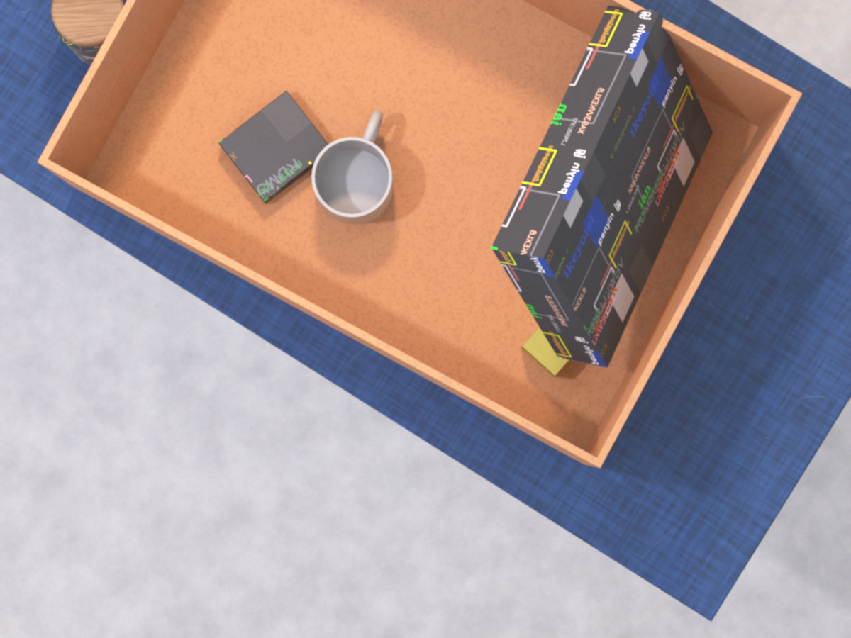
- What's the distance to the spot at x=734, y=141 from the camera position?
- about 235 centimetres
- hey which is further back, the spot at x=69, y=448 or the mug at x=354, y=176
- the spot at x=69, y=448
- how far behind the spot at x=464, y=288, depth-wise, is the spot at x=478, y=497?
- about 84 centimetres
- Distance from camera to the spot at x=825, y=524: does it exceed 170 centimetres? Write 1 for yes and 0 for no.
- 1
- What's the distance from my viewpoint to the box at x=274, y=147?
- about 233 centimetres
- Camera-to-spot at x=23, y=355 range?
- about 320 centimetres
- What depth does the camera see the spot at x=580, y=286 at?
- about 209 centimetres
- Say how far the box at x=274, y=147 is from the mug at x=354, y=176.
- about 9 centimetres
